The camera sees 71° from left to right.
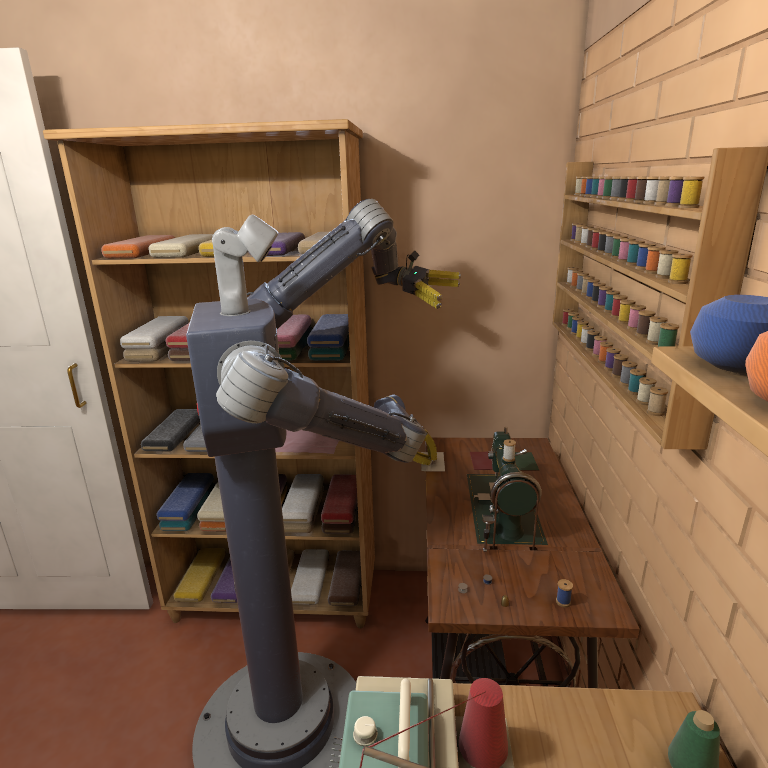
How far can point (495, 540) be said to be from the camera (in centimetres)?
140.4

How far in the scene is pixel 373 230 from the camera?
1.404 metres

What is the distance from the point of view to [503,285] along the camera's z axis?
76.10 inches

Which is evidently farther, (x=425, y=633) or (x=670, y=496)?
(x=425, y=633)

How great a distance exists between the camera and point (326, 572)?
227.6cm

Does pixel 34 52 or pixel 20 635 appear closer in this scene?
pixel 34 52

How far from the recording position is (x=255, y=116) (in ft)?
5.856

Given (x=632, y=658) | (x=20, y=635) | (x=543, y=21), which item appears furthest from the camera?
(x=20, y=635)

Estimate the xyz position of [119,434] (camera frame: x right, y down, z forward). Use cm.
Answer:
(-111.1, 21.2, 225.6)

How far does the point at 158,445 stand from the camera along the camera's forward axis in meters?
1.878

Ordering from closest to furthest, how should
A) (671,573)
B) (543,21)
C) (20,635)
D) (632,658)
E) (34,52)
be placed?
1. (671,573)
2. (632,658)
3. (543,21)
4. (34,52)
5. (20,635)

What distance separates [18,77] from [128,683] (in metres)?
1.978

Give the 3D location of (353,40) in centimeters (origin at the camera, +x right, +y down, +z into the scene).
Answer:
(-9.6, -107.9, 168.9)

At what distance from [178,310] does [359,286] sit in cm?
72.8

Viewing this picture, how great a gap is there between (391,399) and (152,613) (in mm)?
1432

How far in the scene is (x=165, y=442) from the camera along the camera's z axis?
1878mm

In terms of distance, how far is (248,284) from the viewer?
1968 millimetres

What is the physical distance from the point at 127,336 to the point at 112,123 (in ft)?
2.415

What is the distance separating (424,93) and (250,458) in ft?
4.196

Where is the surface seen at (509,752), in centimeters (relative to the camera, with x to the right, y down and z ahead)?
(20.2, 59.3, 86.5)

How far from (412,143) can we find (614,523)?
132.5 cm

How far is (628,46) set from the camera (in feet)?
4.295

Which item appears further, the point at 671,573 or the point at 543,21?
the point at 543,21
